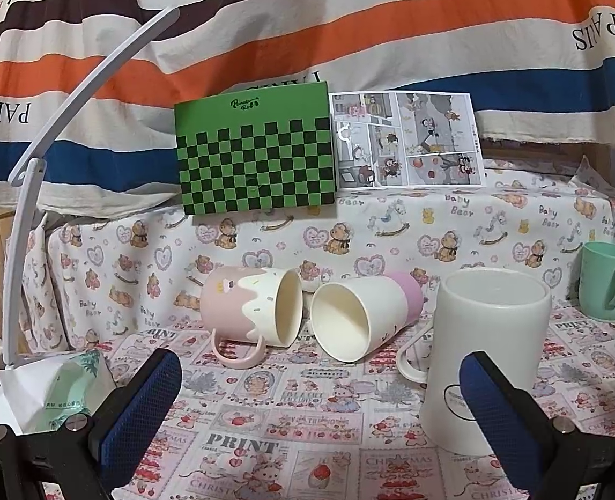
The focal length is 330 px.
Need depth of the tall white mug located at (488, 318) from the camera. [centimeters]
15.3 centimeters
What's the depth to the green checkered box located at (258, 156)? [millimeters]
338 millimeters
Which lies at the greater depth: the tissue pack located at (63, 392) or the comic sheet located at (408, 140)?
the comic sheet
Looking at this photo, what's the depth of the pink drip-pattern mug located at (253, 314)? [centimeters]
31.0 centimeters
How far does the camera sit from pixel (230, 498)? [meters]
0.156 meters
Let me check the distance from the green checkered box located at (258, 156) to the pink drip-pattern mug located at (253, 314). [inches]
6.4 inches
